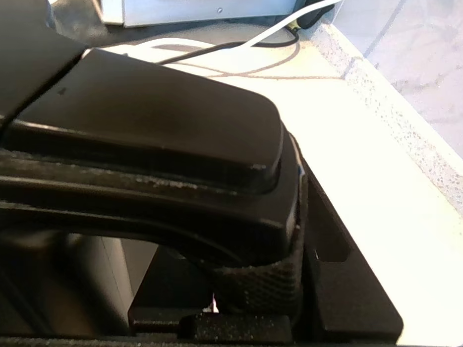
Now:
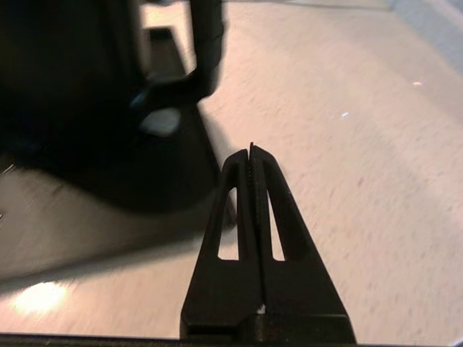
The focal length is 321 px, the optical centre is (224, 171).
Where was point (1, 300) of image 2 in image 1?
out of view
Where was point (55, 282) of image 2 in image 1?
out of view
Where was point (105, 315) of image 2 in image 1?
out of view
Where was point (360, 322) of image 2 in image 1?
out of view
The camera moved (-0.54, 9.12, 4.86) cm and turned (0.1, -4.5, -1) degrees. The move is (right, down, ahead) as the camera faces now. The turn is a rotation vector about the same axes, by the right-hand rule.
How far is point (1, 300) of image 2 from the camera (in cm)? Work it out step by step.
In image 1: out of view, so can't triangulate
Depth by eye ≈ 19.2 cm
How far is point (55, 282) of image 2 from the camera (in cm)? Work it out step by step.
In image 1: out of view, so can't triangulate
Depth by eye ≈ 20.3 cm
